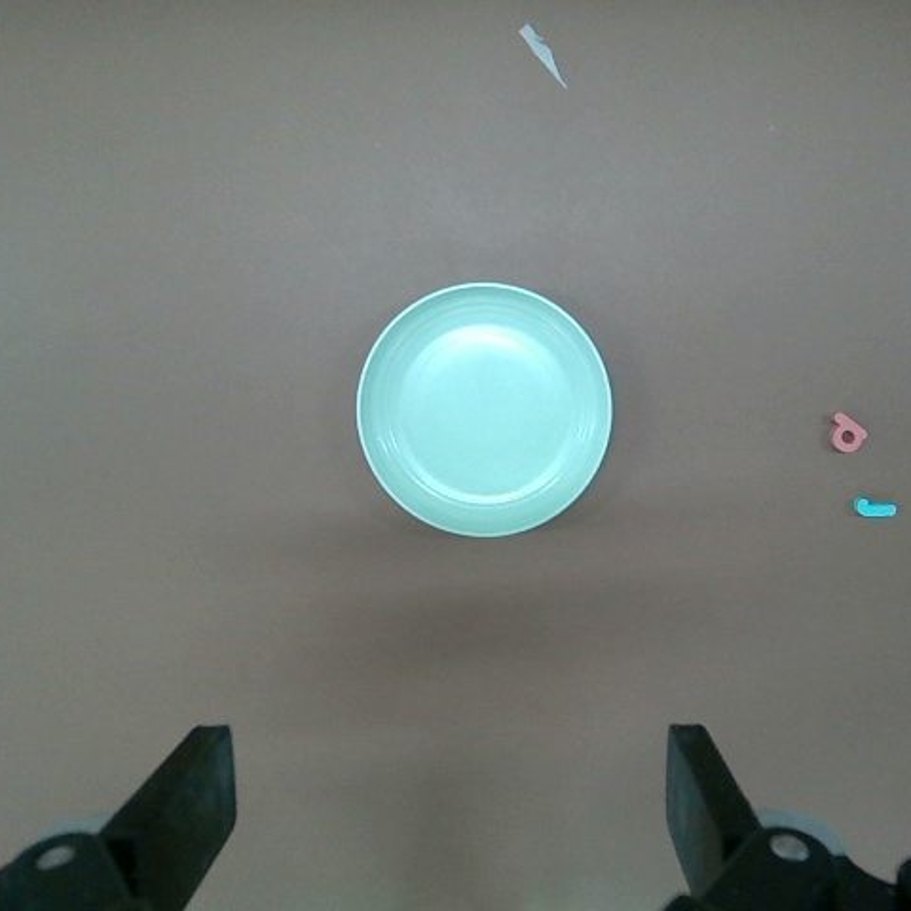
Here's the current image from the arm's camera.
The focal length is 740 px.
(1) is it lined up with the plate at (483, 388) within 4 cm or not
Yes or no?
Solution: No
(2) Report the distance the plate at (483, 388) lies ahead of the fingertips along the gripper's heading. [cm] Number only.
Solution: 43.2
